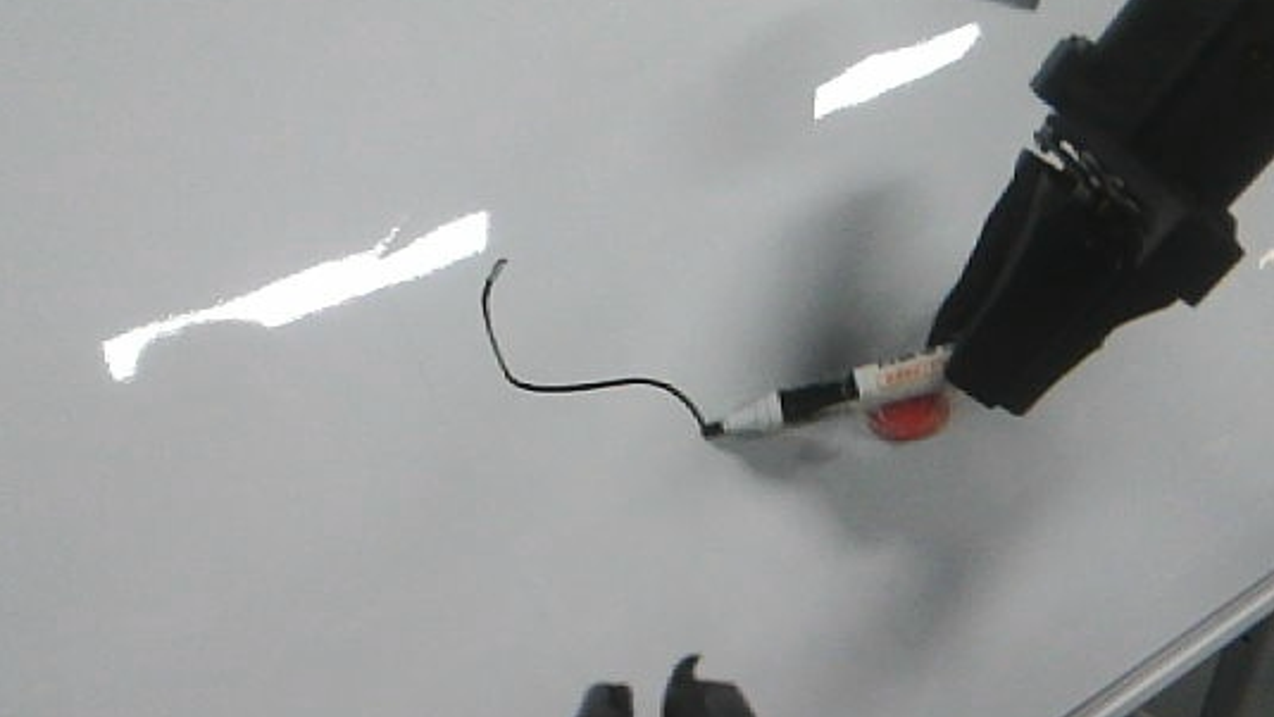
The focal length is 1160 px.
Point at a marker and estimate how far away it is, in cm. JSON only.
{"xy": [917, 375], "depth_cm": 40.5}
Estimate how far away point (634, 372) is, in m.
0.413
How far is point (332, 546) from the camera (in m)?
0.369
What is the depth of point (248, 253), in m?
0.355
